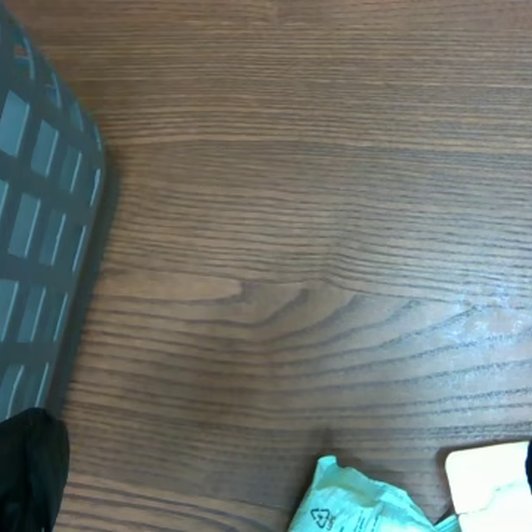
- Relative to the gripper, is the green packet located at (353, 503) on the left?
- No
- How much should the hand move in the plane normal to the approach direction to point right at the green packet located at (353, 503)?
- It's 0.030 meters to the right and 0.135 meters down.
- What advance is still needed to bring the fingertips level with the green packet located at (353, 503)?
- Close to 0.089 meters.
